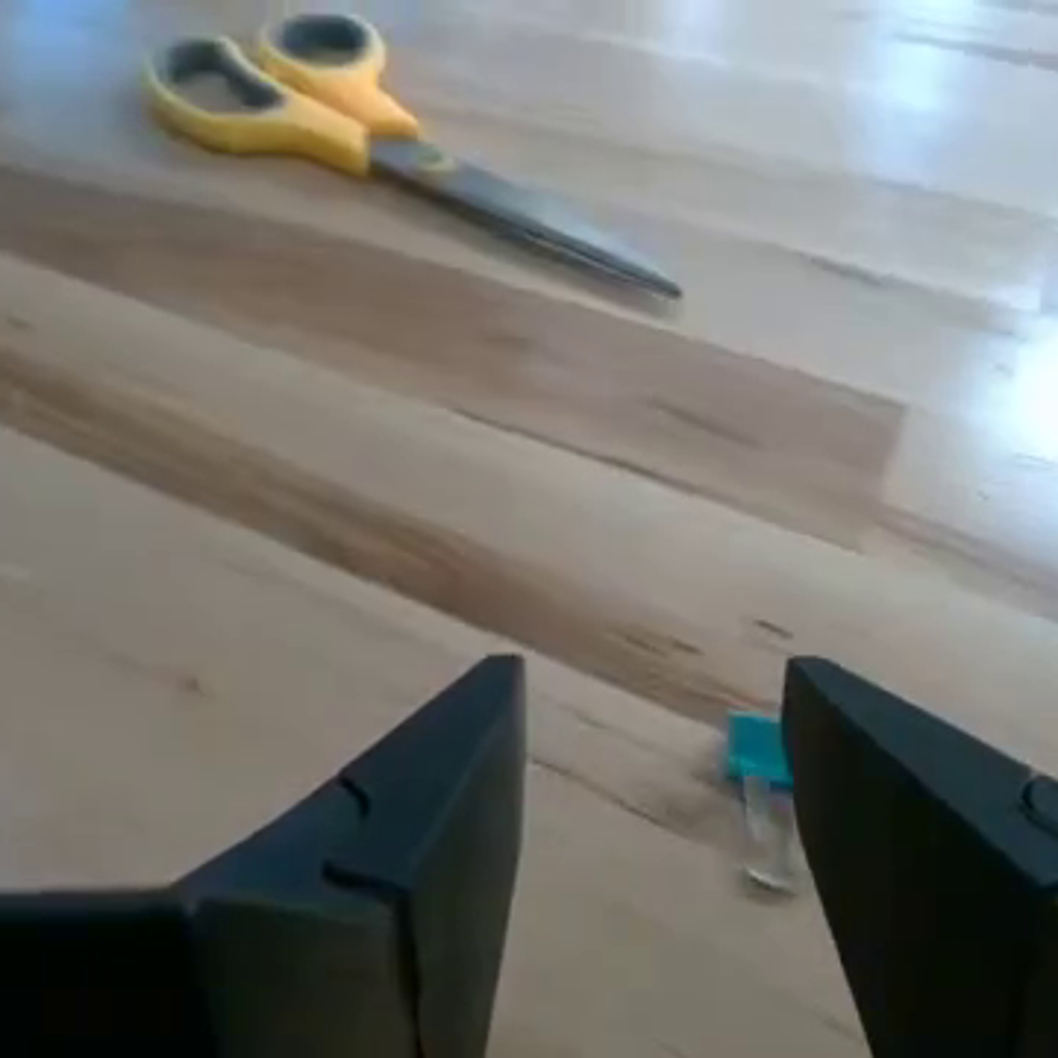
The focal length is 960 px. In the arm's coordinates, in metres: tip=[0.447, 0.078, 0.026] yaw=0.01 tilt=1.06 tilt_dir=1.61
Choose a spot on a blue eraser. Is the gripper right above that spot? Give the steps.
Blue eraser: at (756, 759)
Where the gripper would land: (664, 827)
Offset right in the image ≈ 0.014 m
Offset up in the image ≈ 0.011 m
Image right, in the arm's axes = (cos(yaw), sin(yaw)) = (cos(0.01), sin(0.01)) = (1.000, 0.010)
Image up, in the arm's axes = (-sin(yaw), cos(yaw)) = (-0.010, 1.000)
Move = offset right * image right + offset up * image up = 0.014 * (1.000, 0.010) + 0.011 * (-0.010, 1.000) = (0.014, 0.011) m
Target = tip + move = (0.447, 0.078) + (0.014, 0.011) = (0.461, 0.089) m
Distance to move = sqrt(0.014^2 + 0.011^2) = 0.018 m
Lined up (within 0.02 m)? 0.018 < 0.02, so yes
